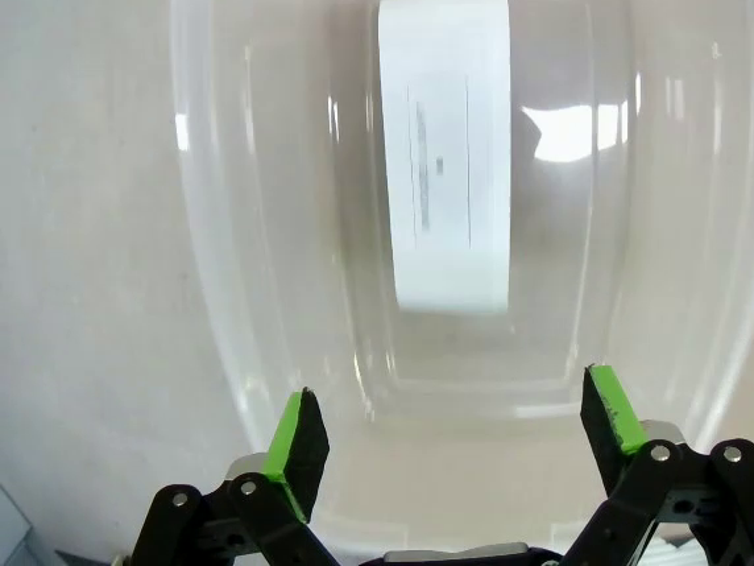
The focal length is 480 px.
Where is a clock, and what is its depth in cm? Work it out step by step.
Location: (444, 145)
Edge pixels: (385, 150), (509, 150)
Apparent size = 509 − 385 = 124 px
Real size ≈ 4.7 cm
Distance from the camera = focal length × real size ÷ apparent size = 480 × 4.7 ÷ 124 = 18.2 cm
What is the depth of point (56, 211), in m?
0.278
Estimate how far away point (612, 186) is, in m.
0.245
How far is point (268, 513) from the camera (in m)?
0.085
